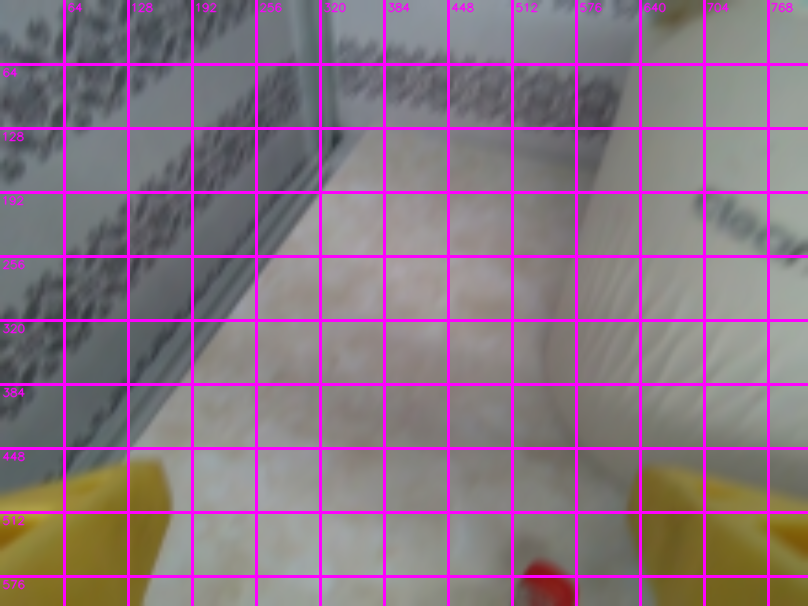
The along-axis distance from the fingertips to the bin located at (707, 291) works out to 129 mm.
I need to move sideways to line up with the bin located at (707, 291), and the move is 135 mm right.
